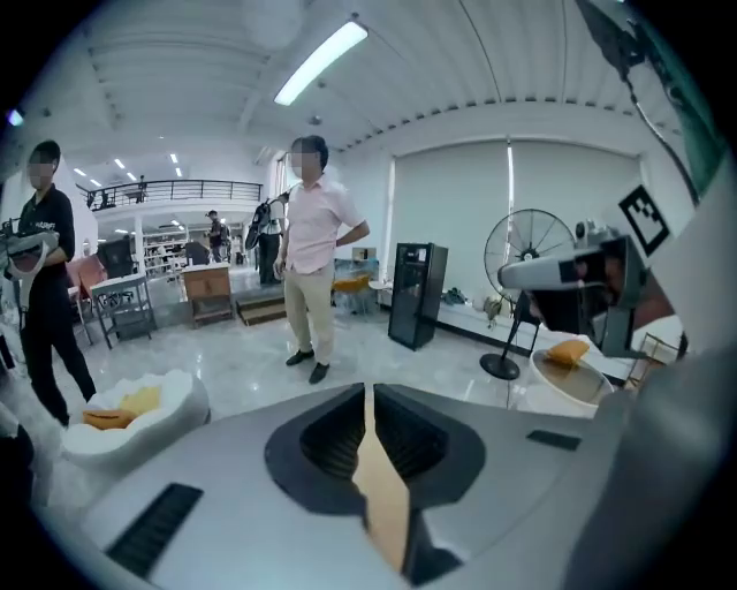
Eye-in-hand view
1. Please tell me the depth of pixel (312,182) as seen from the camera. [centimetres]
92.7
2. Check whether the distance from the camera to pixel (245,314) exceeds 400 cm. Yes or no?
No.
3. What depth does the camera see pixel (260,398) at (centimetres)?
103.9
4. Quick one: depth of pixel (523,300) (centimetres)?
123.4
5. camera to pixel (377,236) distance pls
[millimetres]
2917
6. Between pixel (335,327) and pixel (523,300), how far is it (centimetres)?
209.0
